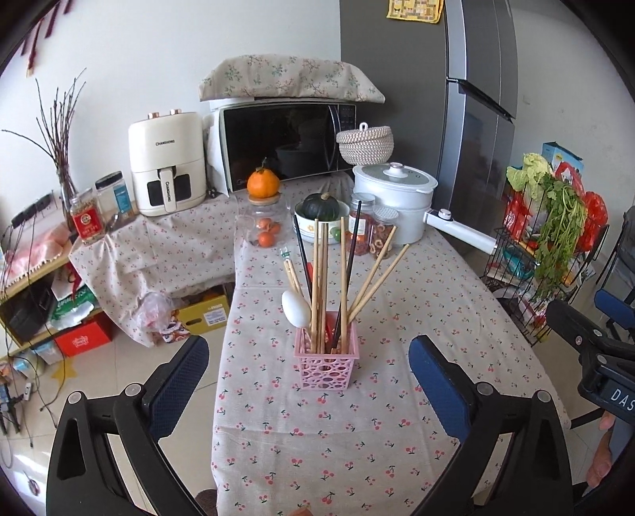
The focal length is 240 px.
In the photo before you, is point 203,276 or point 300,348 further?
point 203,276

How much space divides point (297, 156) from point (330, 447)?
0.752m

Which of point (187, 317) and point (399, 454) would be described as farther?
point (187, 317)

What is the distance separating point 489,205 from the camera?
106.9cm

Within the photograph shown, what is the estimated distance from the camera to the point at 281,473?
0.225m

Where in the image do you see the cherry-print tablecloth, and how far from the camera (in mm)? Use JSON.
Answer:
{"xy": [357, 437], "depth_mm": 270}

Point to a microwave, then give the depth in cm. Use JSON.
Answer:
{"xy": [286, 143], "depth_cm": 66.8}

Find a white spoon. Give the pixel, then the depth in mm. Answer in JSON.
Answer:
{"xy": [296, 310], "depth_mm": 301}

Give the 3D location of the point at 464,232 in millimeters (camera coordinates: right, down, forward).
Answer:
(391, -91, 523)

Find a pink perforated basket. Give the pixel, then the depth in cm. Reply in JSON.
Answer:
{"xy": [326, 363], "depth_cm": 28.7}

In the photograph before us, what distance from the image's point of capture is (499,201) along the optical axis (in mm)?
1176

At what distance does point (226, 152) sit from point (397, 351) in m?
0.624

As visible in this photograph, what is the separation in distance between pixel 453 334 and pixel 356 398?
23.6 centimetres

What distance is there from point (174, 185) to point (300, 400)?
58.9 cm

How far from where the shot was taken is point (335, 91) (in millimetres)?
610

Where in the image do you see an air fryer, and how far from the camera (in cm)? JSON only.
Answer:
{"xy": [167, 163], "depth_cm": 54.3}

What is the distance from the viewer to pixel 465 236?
525 mm

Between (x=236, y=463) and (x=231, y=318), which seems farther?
(x=231, y=318)

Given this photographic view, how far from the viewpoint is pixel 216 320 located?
0.788 metres

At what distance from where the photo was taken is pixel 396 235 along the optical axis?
613mm

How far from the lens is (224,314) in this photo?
0.792 metres

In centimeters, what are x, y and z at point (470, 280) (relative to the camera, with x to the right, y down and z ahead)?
(41.0, 3.2, 52.8)
